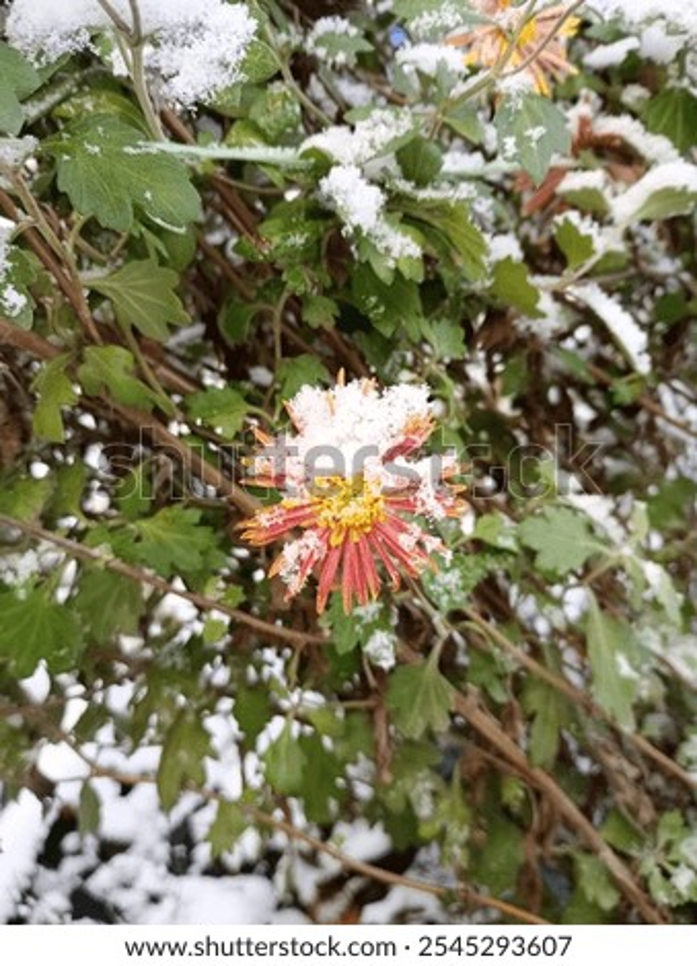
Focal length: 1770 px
Camera distance of the spot at pixel (691, 656)? -> 0.557 metres
Camera distance of the green leaf located at (122, 175)? -> 0.377 metres
Camera distance of the red petal located at (327, 576)? -> 0.389 metres
